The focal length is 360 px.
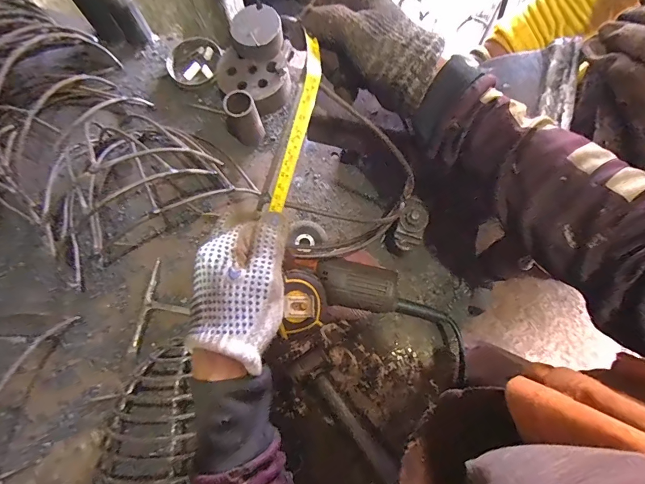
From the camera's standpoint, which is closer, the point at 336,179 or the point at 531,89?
the point at 531,89

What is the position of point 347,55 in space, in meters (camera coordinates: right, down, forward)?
(0.022, -0.164, 0.318)

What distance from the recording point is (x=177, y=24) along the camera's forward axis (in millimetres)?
1108

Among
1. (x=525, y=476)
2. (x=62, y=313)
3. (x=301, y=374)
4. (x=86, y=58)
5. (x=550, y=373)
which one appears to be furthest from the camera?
(x=86, y=58)

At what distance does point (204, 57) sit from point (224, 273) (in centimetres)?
47.0

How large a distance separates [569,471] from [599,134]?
29.1cm

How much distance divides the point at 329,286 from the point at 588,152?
0.29m

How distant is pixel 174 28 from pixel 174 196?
831 millimetres

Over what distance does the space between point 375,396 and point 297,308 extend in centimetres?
23.0

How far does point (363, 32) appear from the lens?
29.6 centimetres

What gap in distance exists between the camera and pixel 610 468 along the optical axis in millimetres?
138

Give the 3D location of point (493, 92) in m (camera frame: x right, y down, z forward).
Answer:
(0.140, -0.122, 0.294)

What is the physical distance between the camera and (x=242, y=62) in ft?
1.78

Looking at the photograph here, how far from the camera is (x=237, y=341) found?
0.852ft

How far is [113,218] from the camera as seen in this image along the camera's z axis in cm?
53.7

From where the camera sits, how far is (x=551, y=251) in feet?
0.95

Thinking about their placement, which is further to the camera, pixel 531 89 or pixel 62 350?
pixel 62 350

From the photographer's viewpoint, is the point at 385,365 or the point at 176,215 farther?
the point at 176,215

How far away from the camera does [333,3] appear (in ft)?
1.07

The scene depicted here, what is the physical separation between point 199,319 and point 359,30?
0.26 metres

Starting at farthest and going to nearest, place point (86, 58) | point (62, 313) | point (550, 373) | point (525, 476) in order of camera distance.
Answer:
1. point (86, 58)
2. point (62, 313)
3. point (550, 373)
4. point (525, 476)

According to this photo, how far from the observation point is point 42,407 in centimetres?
46.8

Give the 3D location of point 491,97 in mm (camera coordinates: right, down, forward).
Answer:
(137, -116, 292)
